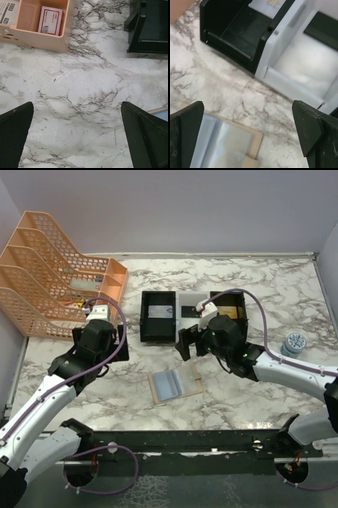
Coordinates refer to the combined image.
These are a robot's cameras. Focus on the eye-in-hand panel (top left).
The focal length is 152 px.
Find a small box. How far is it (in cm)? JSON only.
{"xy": [50, 20], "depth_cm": 26.8}
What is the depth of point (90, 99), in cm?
28.6
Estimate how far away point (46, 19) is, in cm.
26.8
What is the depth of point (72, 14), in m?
0.265
